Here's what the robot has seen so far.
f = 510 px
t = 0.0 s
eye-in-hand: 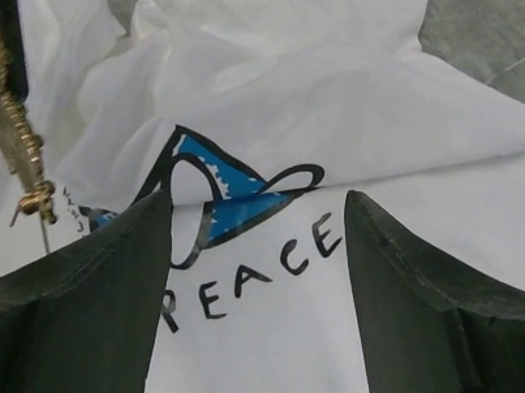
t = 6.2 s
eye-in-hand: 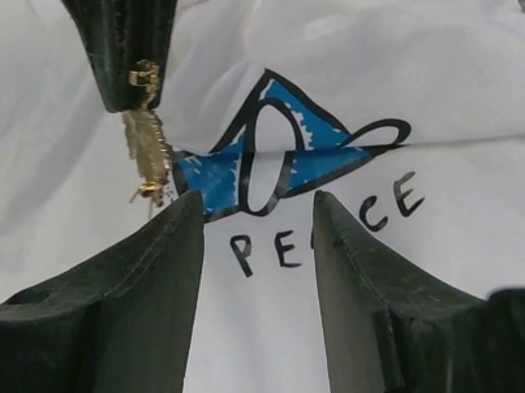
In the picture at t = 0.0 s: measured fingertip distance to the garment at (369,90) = 9 inches
